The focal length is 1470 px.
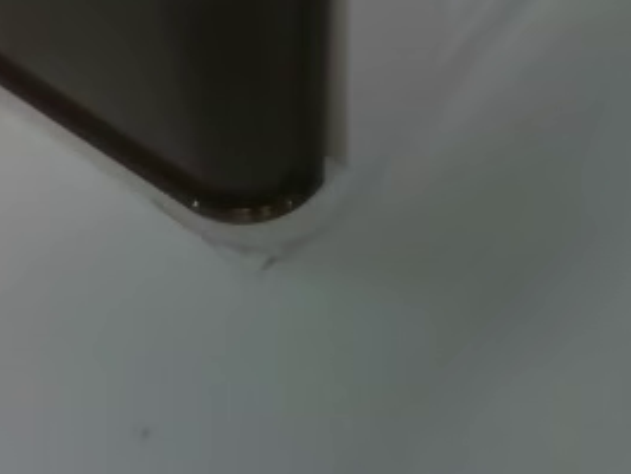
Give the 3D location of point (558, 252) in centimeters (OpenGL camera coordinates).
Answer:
(4.8, -0.3, -29.8)

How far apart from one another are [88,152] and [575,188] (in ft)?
0.322

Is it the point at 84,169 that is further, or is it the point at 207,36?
the point at 84,169

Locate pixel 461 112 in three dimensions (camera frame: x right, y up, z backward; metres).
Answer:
(0.030, 0.025, -0.304)

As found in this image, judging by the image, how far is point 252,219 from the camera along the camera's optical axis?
0.289m

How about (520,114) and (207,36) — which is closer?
(207,36)

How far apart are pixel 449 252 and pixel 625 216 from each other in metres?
0.036

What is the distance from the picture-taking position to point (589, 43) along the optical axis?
12.21 inches

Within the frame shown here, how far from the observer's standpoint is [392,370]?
289 millimetres

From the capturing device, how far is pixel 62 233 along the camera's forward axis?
11.50 inches

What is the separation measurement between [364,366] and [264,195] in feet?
0.128

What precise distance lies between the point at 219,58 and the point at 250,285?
0.065 m

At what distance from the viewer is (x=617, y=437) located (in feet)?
0.947

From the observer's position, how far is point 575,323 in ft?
0.965

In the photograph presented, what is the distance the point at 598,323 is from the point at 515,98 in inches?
1.94

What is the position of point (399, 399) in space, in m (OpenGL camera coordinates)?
(0.016, -0.032, -0.287)

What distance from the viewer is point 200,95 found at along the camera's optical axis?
25.2cm

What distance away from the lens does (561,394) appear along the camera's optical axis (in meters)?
0.290

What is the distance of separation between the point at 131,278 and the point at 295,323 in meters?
0.034

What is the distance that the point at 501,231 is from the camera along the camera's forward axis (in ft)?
0.978
